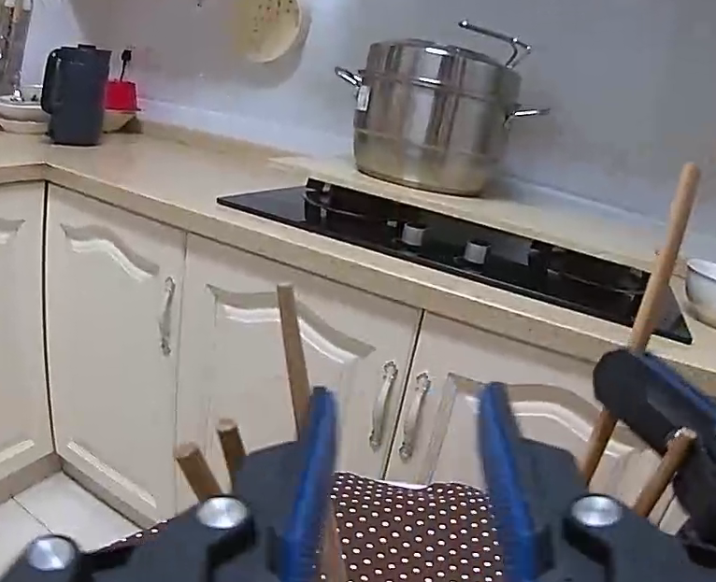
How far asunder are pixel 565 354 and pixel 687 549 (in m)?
0.648

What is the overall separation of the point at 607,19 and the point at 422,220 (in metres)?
0.647

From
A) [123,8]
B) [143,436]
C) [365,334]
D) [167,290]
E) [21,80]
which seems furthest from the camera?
[123,8]

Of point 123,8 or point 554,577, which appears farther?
point 123,8

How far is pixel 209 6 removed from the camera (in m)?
1.436

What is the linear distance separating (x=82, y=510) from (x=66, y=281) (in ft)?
1.806

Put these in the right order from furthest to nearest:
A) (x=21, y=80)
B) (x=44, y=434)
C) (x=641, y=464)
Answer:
(x=21, y=80) → (x=44, y=434) → (x=641, y=464)

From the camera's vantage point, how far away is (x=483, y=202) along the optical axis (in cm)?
95.8

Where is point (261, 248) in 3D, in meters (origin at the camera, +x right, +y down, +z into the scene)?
(-0.141, -0.060, 0.829)

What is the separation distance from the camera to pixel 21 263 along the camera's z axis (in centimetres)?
102.9

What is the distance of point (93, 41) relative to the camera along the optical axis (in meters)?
1.572

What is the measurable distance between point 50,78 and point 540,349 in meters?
1.174

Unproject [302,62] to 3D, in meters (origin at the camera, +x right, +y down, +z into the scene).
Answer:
(-0.146, -0.571, 1.361)

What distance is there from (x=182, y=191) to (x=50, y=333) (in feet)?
1.584

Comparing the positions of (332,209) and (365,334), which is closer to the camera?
(365,334)

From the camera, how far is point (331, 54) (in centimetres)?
132.4

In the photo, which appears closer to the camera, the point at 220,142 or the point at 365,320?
the point at 365,320

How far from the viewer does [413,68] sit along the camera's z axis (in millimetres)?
885

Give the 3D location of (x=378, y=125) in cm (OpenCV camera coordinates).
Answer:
(3.2, -27.7, 94.0)

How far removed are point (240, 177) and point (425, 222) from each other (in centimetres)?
45.8

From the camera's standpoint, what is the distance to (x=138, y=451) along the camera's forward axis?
1.086 meters

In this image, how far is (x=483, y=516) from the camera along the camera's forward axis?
439mm

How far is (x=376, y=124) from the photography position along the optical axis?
3.089ft
